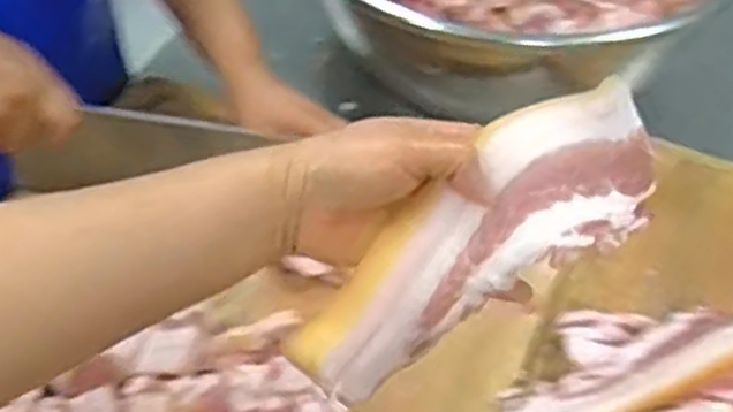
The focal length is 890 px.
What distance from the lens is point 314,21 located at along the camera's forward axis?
999 millimetres

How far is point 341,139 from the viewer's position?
401 mm

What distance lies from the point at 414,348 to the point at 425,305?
24 mm

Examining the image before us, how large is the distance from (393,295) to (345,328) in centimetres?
2.6

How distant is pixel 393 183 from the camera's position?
39.1cm

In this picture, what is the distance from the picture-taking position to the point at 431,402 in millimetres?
643

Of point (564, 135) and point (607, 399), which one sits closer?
point (564, 135)

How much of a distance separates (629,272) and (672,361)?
124 mm

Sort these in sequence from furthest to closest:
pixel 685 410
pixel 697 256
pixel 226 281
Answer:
1. pixel 697 256
2. pixel 685 410
3. pixel 226 281

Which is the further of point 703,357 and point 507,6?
point 507,6

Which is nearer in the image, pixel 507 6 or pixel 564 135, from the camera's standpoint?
pixel 564 135

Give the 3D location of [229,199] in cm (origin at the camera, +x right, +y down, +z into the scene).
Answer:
(-5.7, -0.3, 37.4)

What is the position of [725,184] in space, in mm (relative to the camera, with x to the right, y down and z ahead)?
(324, -19, 814)

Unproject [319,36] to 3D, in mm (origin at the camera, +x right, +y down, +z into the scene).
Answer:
(-52, -191, 999)

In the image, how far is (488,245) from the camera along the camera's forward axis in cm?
40.6

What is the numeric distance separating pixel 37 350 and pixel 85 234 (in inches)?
1.87

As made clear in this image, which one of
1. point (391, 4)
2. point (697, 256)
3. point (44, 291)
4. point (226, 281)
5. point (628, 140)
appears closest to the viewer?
point (44, 291)

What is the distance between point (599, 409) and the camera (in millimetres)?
583

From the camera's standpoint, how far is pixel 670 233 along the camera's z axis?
795 millimetres

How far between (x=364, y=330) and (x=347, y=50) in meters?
0.618

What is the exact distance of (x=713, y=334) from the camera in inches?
24.33

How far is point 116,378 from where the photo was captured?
2.024ft

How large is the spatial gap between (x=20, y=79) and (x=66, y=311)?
1.044 ft
